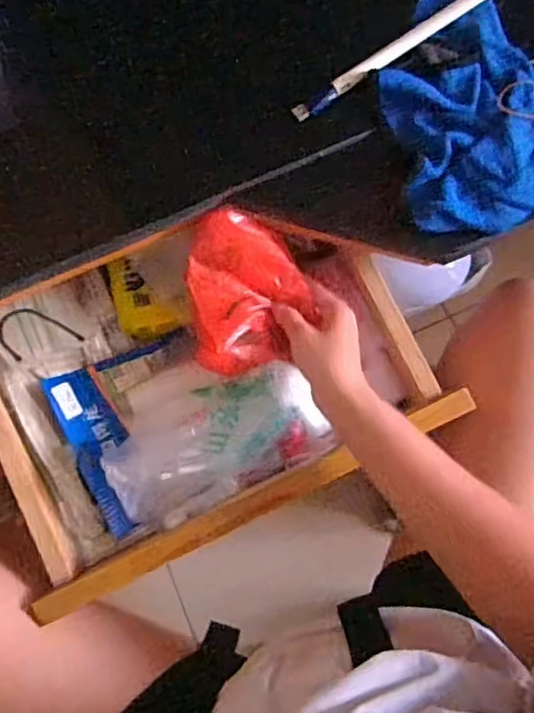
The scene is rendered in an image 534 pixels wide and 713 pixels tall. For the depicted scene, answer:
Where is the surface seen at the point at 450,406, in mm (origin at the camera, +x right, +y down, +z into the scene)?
(168, 46, 563)

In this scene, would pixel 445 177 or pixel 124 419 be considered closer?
pixel 445 177

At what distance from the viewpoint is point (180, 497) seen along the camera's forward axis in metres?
0.580

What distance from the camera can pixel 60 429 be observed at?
58.4cm

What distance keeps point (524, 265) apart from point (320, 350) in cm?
77.6

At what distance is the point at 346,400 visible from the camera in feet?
1.640

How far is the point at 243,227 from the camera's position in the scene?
20.85 inches

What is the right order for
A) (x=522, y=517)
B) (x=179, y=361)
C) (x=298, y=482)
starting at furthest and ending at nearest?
(x=179, y=361) → (x=298, y=482) → (x=522, y=517)

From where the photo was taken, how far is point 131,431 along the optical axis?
59.3cm

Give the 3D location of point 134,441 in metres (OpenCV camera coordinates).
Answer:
(-0.124, 0.080, 0.591)

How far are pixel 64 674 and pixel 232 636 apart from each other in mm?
159

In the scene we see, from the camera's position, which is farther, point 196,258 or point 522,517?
point 196,258

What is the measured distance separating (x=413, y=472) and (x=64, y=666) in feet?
1.191

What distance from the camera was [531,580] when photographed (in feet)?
1.434

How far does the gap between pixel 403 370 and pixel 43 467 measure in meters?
0.346

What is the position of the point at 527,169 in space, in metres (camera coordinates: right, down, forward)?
(0.213, -0.153, 0.497)

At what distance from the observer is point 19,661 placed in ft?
1.835

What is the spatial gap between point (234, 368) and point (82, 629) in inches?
11.35

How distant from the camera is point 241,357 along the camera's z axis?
0.529 meters

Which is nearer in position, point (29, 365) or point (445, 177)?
point (445, 177)

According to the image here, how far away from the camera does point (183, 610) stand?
95.8cm

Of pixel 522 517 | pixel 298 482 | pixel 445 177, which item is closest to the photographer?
pixel 522 517

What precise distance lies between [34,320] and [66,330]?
30 mm
